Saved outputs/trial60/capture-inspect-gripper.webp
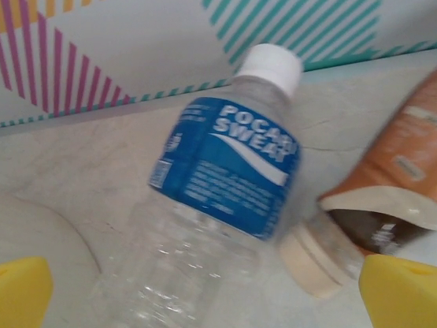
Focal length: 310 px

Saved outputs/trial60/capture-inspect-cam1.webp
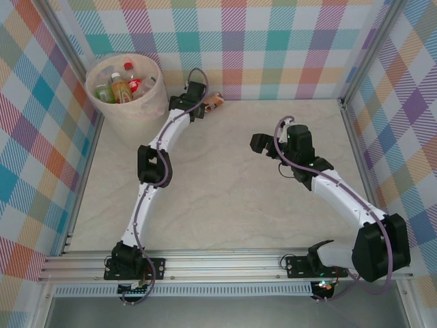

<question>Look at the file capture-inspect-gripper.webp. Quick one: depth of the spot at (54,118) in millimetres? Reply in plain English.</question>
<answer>The range from the camera to the spot at (54,118) is 263 mm.</answer>
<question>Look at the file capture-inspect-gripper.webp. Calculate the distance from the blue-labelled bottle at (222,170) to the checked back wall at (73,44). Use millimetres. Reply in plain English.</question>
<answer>The direct distance between the blue-labelled bottle at (222,170) and the checked back wall at (73,44) works out to 135 mm.</answer>
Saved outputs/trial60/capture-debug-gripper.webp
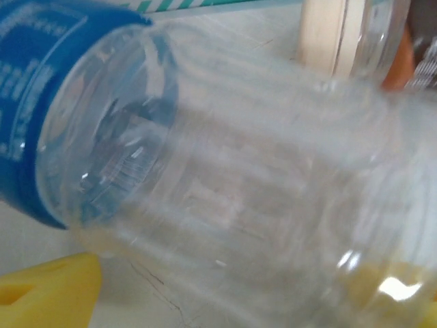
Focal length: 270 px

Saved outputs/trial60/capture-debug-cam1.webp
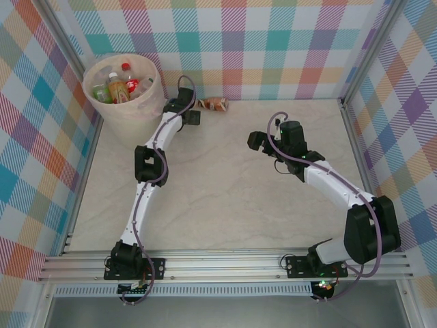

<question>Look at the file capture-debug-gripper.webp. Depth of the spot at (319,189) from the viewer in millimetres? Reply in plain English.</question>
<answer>As far as I can tell, the spot at (319,189) is 101 mm from the camera.</answer>
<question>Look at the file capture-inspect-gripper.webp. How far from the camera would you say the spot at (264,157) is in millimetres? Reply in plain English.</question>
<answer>The spot at (264,157) appears at a camera distance of 127 mm.</answer>
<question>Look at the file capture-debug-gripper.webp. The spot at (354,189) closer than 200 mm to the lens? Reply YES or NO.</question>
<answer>YES</answer>
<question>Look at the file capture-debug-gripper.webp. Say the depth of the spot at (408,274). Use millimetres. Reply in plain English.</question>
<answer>Relative to the camera, the spot at (408,274) sits at a depth of 73 mm.</answer>
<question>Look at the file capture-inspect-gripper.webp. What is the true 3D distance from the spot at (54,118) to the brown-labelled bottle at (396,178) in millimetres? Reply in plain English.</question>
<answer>The distance separating the spot at (54,118) and the brown-labelled bottle at (396,178) is roughly 260 mm.</answer>
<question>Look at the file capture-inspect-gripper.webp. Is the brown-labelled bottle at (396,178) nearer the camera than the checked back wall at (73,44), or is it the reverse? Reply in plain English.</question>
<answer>Of the brown-labelled bottle at (396,178) and the checked back wall at (73,44), the shallower in depth is the brown-labelled bottle.</answer>
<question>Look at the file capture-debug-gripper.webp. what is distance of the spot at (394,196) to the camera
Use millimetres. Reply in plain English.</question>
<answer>In camera coordinates, the spot at (394,196) has a depth of 96 mm.</answer>
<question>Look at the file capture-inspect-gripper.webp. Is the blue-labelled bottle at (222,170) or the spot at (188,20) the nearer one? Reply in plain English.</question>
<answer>Of the blue-labelled bottle at (222,170) and the spot at (188,20), the shallower in depth is the blue-labelled bottle at (222,170).</answer>
